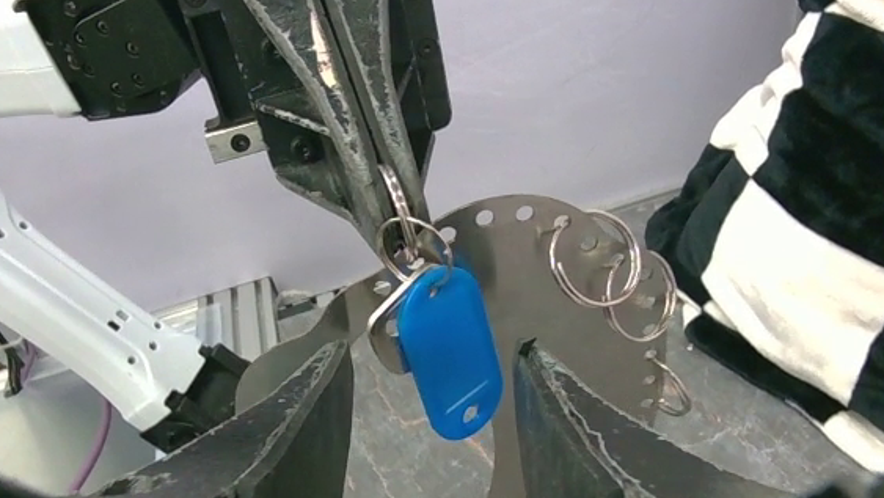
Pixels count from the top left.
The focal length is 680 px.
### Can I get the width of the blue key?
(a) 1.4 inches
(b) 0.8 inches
(b)

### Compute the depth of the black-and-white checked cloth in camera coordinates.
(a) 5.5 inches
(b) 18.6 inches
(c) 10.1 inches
(b)

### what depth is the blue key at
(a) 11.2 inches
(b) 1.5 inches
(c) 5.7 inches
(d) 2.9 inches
(c)

